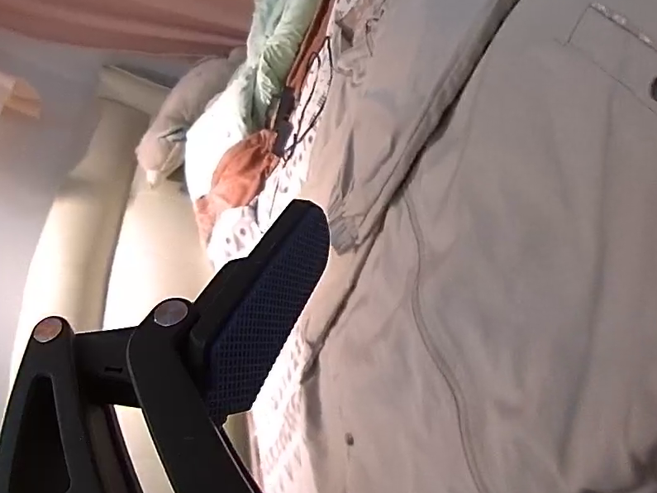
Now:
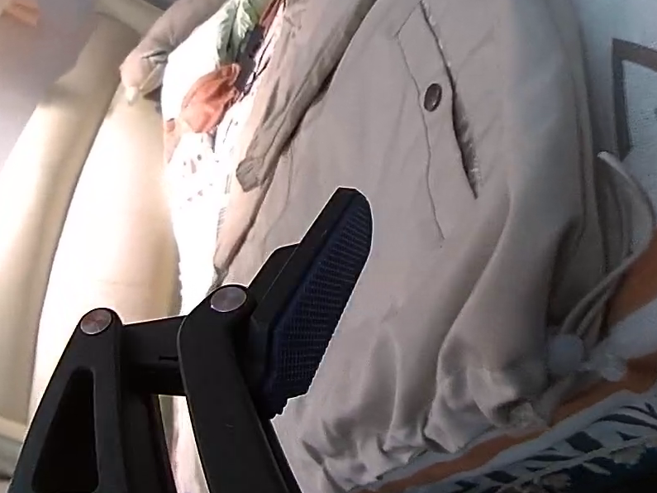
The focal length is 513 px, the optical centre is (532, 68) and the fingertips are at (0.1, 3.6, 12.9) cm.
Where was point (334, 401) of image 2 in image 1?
[644, 420]
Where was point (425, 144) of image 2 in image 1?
out of view
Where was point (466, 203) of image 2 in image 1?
out of view
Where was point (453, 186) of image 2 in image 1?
out of view
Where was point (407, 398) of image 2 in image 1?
out of view
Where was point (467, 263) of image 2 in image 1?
out of view
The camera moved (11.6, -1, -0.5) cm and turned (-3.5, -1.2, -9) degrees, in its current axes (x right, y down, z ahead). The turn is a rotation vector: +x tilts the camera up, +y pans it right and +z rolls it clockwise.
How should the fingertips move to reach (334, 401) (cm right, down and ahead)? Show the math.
Match in image 1: (644, 420)
Lens distortion: too large to triangulate
Estimated depth ≈ 19.2 cm
Right of the camera ≈ -9.4 cm
Down from the camera ≈ 15.8 cm
Offset = (right, down, depth) - fingertips = (-9.4, 15.8, 19.2) - (0.1, 3.6, 12.9) = (-9.5, 12.2, 6.3) cm
Between the fingers? no
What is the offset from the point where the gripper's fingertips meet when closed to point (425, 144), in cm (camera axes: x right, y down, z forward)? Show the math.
Match in image 1: out of view, so can't triangulate
Estimated depth ≈ 23.5 cm
Right of the camera ≈ -5.0 cm
Down from the camera ≈ 3.6 cm
Offset = (right, down, depth) - fingertips = (-5.0, 3.6, 23.5) - (0.1, 3.6, 12.9) = (-5.1, 0.0, 10.6) cm
Between the fingers? no
